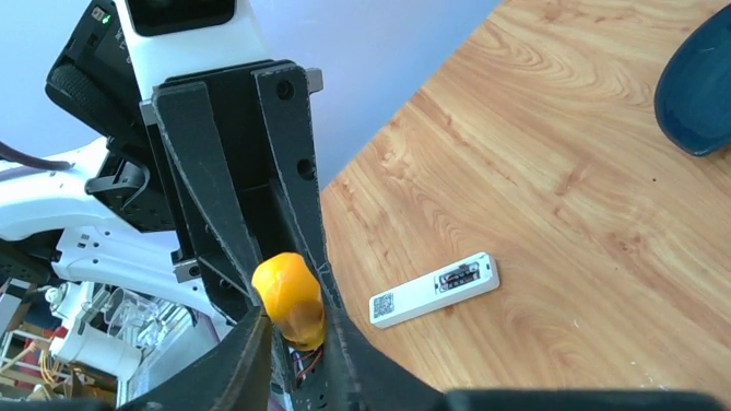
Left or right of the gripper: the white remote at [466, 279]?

Right, I think.

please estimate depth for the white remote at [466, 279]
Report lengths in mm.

Approximately 471 mm.

